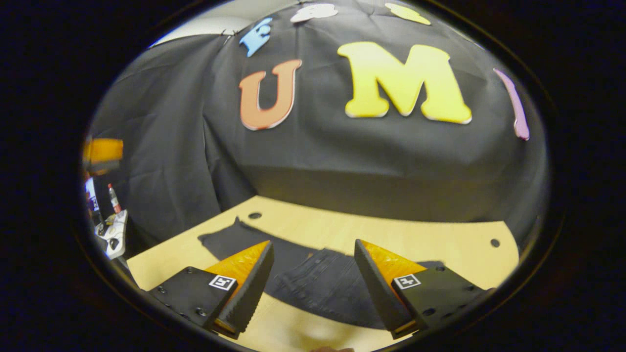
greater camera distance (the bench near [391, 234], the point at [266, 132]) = the point at [266, 132]
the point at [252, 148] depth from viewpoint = 62.6 centimetres
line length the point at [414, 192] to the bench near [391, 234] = 16.7 centimetres
